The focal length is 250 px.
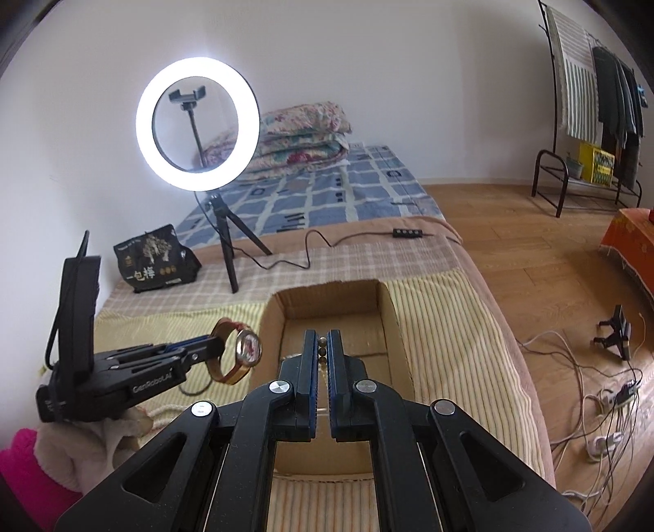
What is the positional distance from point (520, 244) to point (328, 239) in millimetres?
992

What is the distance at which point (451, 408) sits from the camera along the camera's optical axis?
6.3 centimetres

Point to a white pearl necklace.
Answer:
(322, 341)

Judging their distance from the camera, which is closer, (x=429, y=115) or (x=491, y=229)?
(x=491, y=229)

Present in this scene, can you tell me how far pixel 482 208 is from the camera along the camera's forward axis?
1.232 m

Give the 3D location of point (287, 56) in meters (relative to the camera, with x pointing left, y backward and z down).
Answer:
(0.209, -1.099, -1.305)

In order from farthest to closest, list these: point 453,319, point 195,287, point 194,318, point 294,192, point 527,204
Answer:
point 527,204
point 294,192
point 195,287
point 194,318
point 453,319

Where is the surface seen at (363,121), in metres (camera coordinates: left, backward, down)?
(-0.260, -1.358, -0.942)

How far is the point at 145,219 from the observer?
76.8 centimetres

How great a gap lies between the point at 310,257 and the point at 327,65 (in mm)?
1344

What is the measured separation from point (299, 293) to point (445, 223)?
0.424 meters

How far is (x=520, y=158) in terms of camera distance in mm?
1299

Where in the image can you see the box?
(327, 297)

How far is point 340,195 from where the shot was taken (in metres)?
0.848

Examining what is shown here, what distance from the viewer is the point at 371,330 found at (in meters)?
0.354

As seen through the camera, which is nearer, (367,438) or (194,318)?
(367,438)

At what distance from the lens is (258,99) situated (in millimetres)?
1285

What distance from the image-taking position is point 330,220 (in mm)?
696

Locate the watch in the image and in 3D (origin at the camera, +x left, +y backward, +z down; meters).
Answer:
(247, 348), at (0.061, -0.195, 0.063)

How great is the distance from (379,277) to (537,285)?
2.616 ft
